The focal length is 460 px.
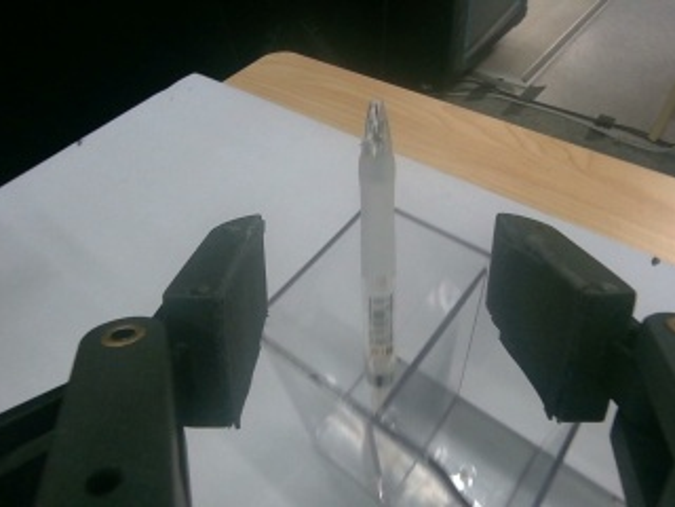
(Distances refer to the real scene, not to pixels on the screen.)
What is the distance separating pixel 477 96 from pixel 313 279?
1.546 metres

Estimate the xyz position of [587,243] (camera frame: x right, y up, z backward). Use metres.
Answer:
(0.142, 0.005, -0.258)

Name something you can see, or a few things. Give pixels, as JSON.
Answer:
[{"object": "clear box", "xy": [448, 317]}]

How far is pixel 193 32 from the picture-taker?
111.6 cm

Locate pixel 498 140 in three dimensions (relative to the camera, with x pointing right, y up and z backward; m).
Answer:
(0.127, 0.089, -0.359)

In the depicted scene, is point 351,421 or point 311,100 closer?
point 351,421

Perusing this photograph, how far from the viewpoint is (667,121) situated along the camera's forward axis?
4.214 ft

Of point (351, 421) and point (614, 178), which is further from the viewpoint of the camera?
point (614, 178)

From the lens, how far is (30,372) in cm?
24.5

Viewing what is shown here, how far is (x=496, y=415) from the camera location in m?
0.204

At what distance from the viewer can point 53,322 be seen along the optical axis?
0.869 ft

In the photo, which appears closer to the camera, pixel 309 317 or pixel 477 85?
pixel 309 317

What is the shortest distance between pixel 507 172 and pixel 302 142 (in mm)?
153

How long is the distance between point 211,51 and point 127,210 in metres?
1.022

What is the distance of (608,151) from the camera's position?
1290mm

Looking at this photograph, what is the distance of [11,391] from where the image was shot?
0.239 meters

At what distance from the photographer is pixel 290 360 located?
12.1 cm

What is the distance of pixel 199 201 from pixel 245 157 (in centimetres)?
5.2
